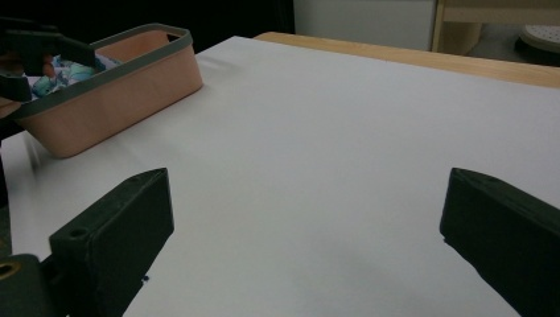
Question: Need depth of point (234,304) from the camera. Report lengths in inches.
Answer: 7.5

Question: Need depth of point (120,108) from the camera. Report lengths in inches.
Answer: 16.1

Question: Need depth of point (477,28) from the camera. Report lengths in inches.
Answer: 62.9

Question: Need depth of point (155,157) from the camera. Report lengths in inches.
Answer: 13.9

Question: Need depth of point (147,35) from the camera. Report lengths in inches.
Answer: 21.9

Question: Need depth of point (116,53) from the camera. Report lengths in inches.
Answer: 21.2

